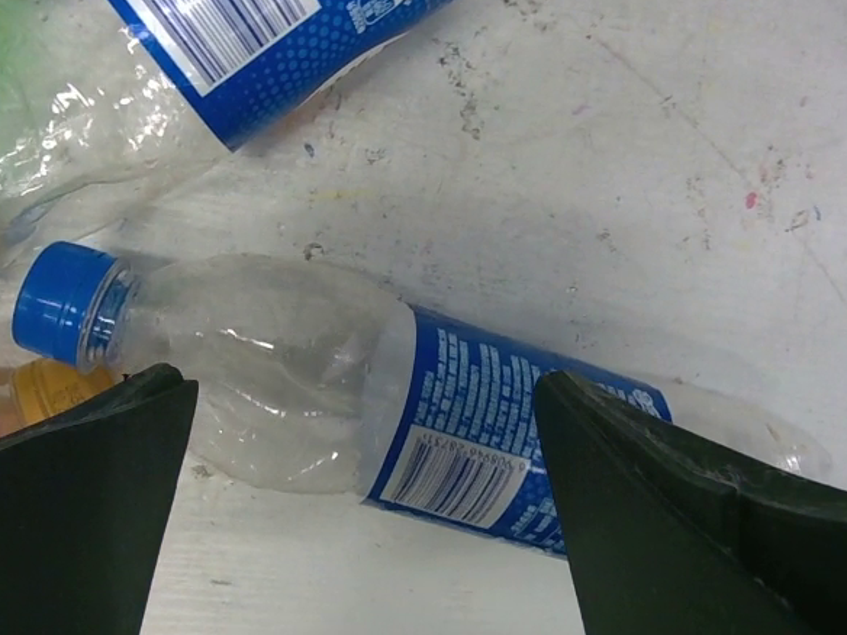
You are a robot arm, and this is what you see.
Counting pixel columns from the left edge, does the blue cap at <73, 270> come before the middle column? Answer: yes
Sorting the image centre and the blue cap at <73, 270> by x ascending, which comes first, the object or the centre? Answer: the object
